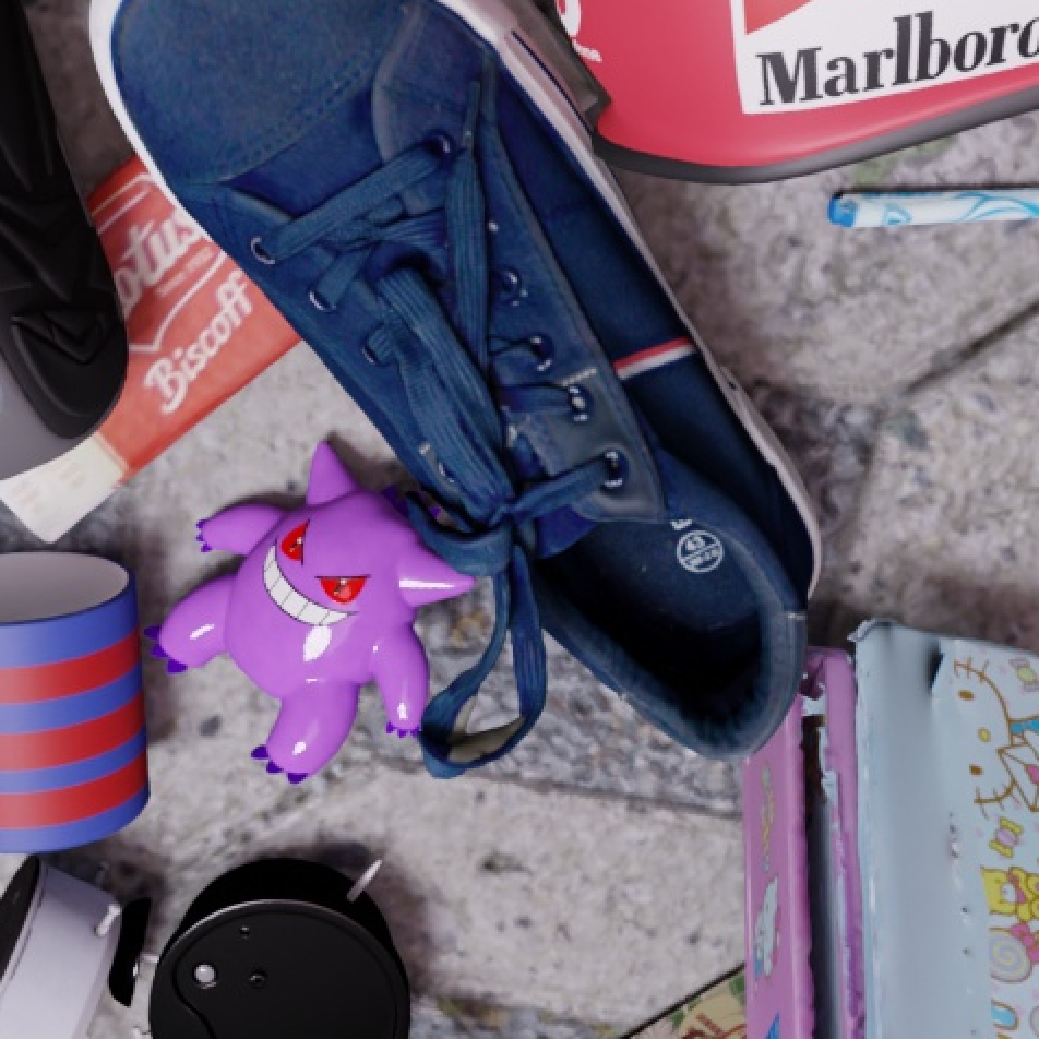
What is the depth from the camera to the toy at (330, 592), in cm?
64.0
